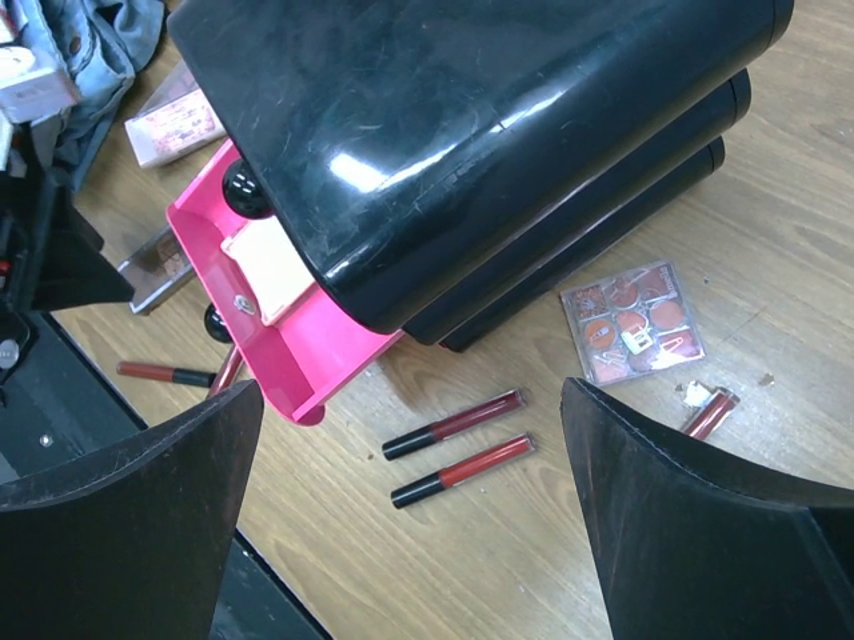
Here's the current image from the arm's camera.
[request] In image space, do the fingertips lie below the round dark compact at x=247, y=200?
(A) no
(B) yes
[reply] (B)
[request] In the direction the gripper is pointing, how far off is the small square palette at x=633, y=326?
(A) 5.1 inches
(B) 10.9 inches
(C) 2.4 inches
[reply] (A)
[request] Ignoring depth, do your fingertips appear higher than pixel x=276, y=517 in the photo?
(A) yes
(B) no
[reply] (A)
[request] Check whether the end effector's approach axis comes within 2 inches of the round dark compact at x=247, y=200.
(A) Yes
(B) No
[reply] (B)
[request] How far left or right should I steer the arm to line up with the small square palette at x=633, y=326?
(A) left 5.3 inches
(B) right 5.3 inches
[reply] (B)
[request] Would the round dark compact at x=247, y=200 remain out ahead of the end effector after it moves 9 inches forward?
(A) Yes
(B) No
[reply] (B)
